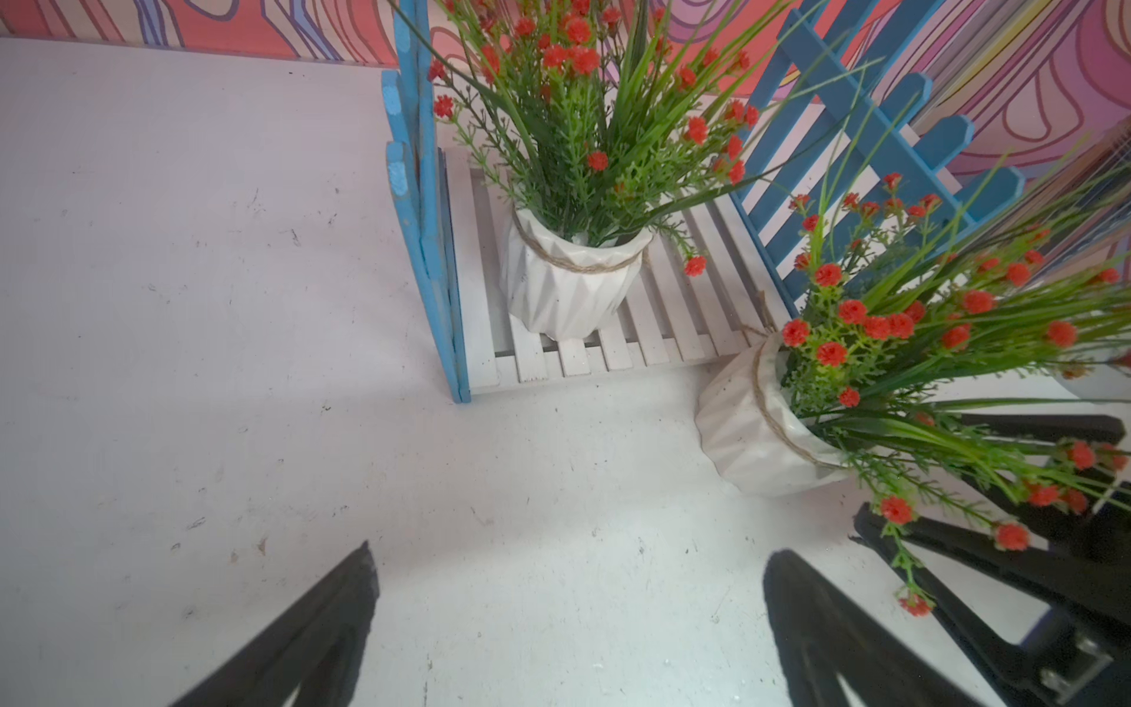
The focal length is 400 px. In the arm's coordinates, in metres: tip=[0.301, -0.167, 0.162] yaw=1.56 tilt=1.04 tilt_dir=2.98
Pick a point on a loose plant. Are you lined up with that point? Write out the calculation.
Loose plant: pixel (750, 423)
Spot straight below the gripper: (501, 592)
Gap right in the image ~ 0.137 m
Gap up in the image ~ 0.081 m
Image right, in the arm's axes = (cos(yaw), sin(yaw)) = (cos(1.56), sin(1.56)) = (0.011, 1.000)
Image up, in the arm's axes = (-sin(yaw), cos(yaw)) = (-1.000, 0.011)
Move = gap right * image right + gap up * image up = 0.137 * (0.011, 1.000) + 0.081 * (-1.000, 0.011) = (-0.079, 0.138) m
New position = tip + move = (0.301, -0.167) + (-0.079, 0.138) = (0.222, -0.029) m
Length of the move = sqrt((-0.079)**2 + 0.138**2) = 0.159 m
Lined up (within 0.02 m)? 0.159 >= 0.02, so no
